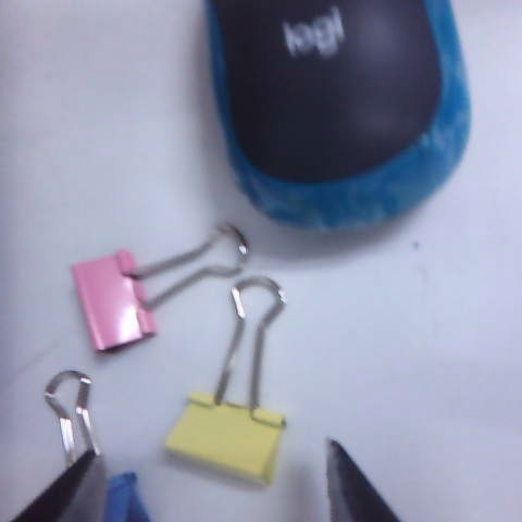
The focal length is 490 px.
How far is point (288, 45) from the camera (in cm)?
9.6
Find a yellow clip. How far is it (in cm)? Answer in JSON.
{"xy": [232, 437], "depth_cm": 12.1}
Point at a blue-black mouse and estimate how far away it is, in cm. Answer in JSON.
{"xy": [343, 97], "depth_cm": 9.2}
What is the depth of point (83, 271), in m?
0.137
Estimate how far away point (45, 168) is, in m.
0.157
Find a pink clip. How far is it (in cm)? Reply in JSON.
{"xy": [117, 318], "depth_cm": 13.5}
